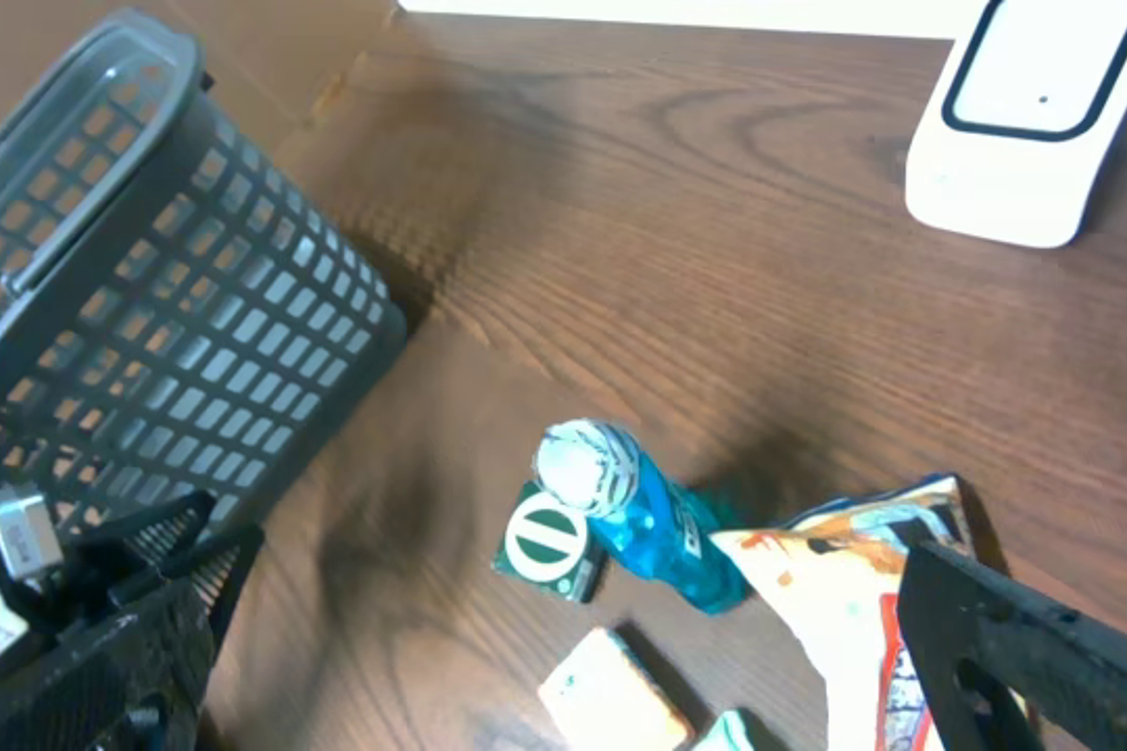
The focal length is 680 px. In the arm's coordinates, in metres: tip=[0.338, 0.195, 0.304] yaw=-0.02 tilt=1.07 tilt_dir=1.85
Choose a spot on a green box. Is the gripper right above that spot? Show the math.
Green box: at (552, 553)
Where the gripper would land: (840, 749)
Error right in the picture ~ -0.143 m
Error up in the picture ~ 0.109 m
Picture right, in the arm's axes = (cos(yaw), sin(yaw)) = (cos(-0.02), sin(-0.02)) = (1.000, -0.020)
Picture up, in the arm's axes = (-sin(yaw), cos(yaw)) = (0.020, 1.000)
Move = error right * picture right + error up * picture up = -0.143 * (1.000, -0.020) + 0.109 * (0.020, 1.000) = (-0.141, 0.112) m
Target = tip + move = (0.338, 0.195) + (-0.141, 0.112) = (0.197, 0.307) m
Length of the move = sqrt((-0.141)**2 + 0.112**2) = 0.180 m
Lined up (within 0.02 m)? 0.180 >= 0.02, so no
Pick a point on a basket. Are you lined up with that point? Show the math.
Basket: at (138, 324)
Where the gripper would land: (840, 749)
Error right in the picture ~ -0.356 m
Error up in the picture ~ 0.241 m
Picture right, in the arm's axes = (cos(yaw), sin(yaw)) = (cos(-0.02), sin(-0.02)) = (1.000, -0.020)
Picture up, in the arm's axes = (-sin(yaw), cos(yaw)) = (0.020, 1.000)
Move = error right * picture right + error up * picture up = -0.356 * (1.000, -0.020) + 0.241 * (0.020, 1.000) = (-0.351, 0.248) m
Target = tip + move = (0.338, 0.195) + (-0.351, 0.248) = (-0.013, 0.443) m
Length of the move = sqrt((-0.351)**2 + 0.248**2) = 0.430 m
Lined up (within 0.02 m)? 0.430 >= 0.02, so no
